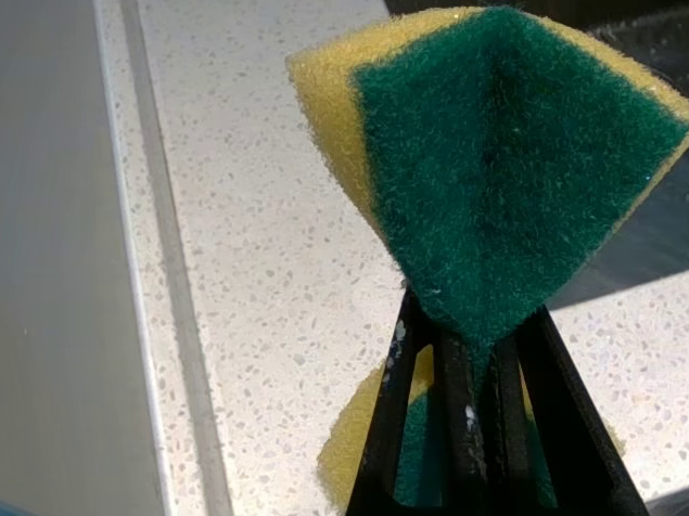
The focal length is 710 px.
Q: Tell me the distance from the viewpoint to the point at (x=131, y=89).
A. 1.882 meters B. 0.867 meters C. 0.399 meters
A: C
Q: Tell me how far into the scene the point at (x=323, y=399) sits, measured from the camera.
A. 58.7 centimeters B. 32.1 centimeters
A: B
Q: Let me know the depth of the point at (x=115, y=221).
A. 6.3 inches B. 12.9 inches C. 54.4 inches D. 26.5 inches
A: B
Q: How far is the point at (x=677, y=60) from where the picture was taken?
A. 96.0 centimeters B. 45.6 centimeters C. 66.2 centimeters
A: C
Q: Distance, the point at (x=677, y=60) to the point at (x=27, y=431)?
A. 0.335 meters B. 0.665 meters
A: B
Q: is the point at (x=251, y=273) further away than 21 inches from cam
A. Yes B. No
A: B
